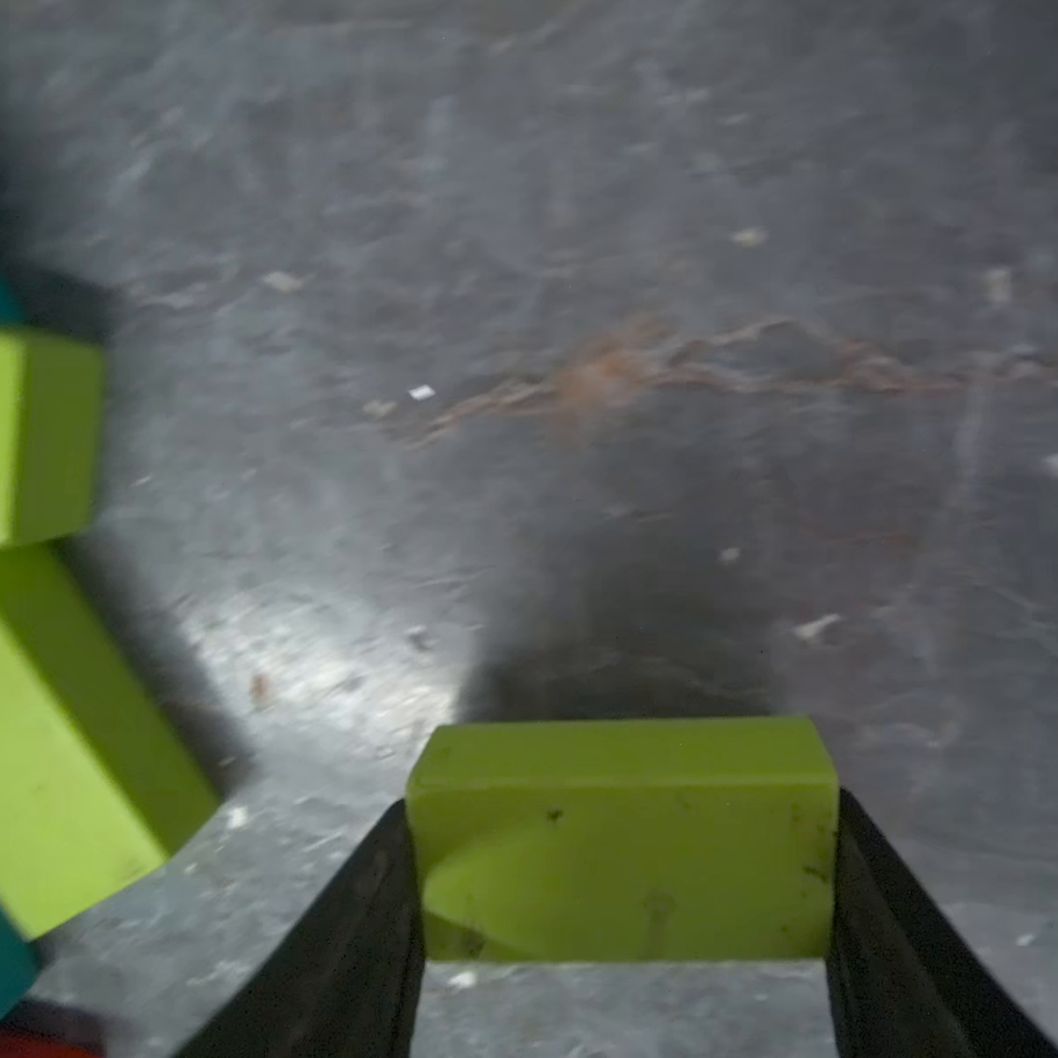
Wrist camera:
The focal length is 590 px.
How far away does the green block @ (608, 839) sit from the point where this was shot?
8.4 centimeters
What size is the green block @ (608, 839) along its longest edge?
6.0 centimeters
